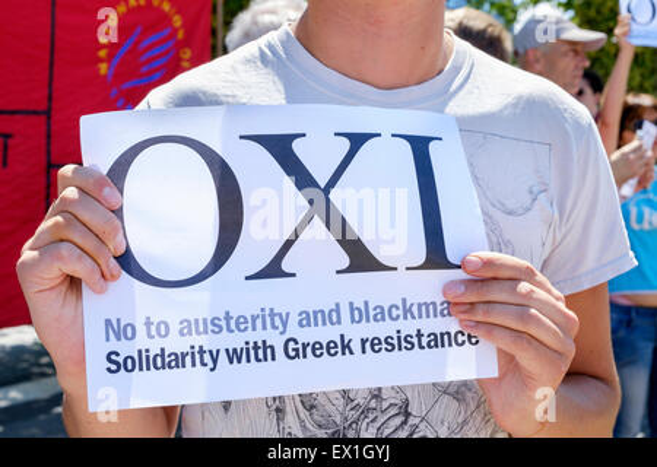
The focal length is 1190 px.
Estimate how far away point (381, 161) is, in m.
0.943
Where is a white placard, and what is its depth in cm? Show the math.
Position in the image: (276, 278)
Edge pixels: (83, 289), (483, 231)
Apparent size = sqrt((483 - 83)^2 + (289 - 231)^2) = 404 px
Real size ≈ 31.3 cm
Depth = focal length * real size / apparent size = 1190 * 31.3 / 404 = 92.2 cm
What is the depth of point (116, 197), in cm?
89.1
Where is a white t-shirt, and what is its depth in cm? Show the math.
Position in the image: (513, 197)
Edge pixels: (259, 434), (543, 79)
Apparent size = sqrt((543 - 259)^2 + (434 - 79)^2) = 455 px
Real size ≈ 37.6 cm
Depth = focal length * real size / apparent size = 1190 * 37.6 / 455 = 98.3 cm
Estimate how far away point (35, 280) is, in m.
0.868
